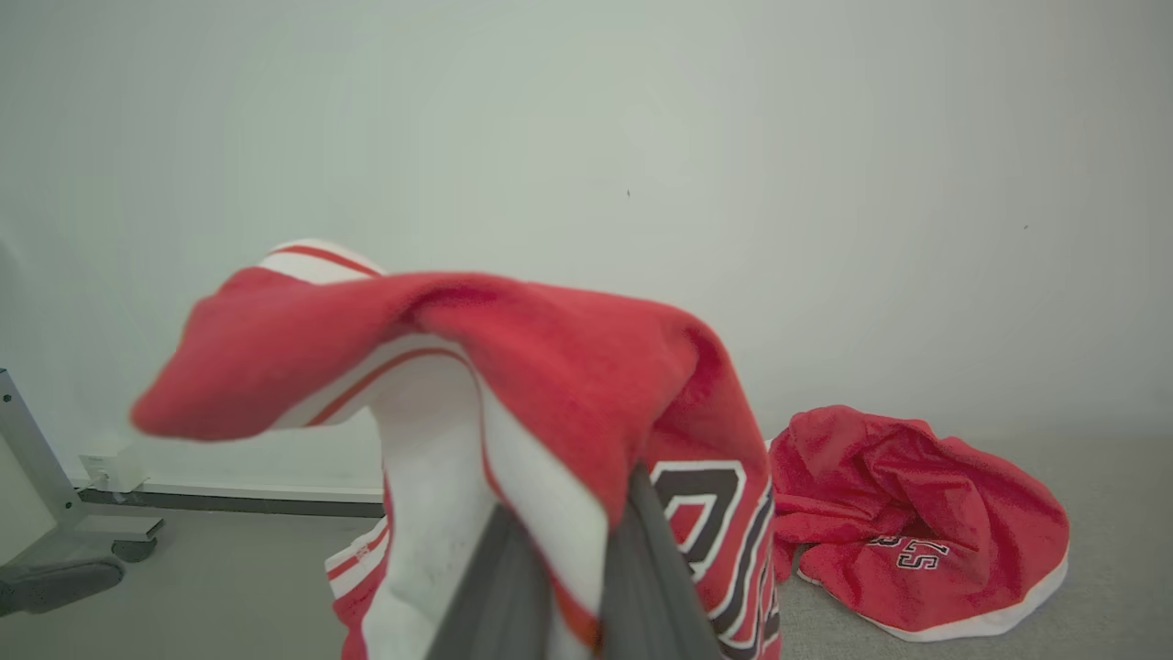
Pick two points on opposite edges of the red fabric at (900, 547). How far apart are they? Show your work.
Physical span ≈ 12.5 cm
Endpoints: (870, 618), (948, 438)
Span in pixels = √((948 − 870)² + (618 − 438)²) = 196 px
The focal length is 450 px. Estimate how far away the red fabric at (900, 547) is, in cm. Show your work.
Depth = focal length × physical span ÷ span in pixels = 450 × 12.5 ÷ 196 = 28.7 cm
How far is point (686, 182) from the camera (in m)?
0.596
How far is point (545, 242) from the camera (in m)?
0.642
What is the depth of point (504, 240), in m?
0.645
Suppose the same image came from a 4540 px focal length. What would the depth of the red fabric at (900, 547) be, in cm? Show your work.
Depth = focal length × physical span ÷ span in pixels = 4540 × 12.5 ÷ 196 = 289.5 cm
